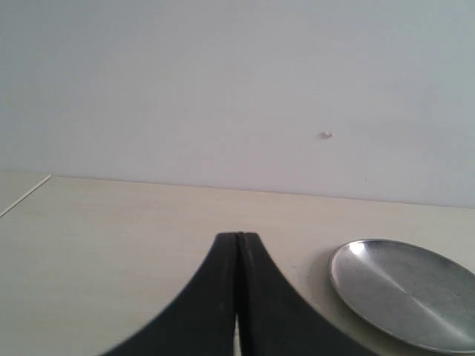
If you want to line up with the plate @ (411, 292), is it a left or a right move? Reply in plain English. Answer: Looks like right.
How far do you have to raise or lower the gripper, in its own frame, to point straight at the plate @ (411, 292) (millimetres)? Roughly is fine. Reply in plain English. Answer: Go 245 mm down.
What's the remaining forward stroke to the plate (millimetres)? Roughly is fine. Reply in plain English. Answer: About 276 mm, forward only.
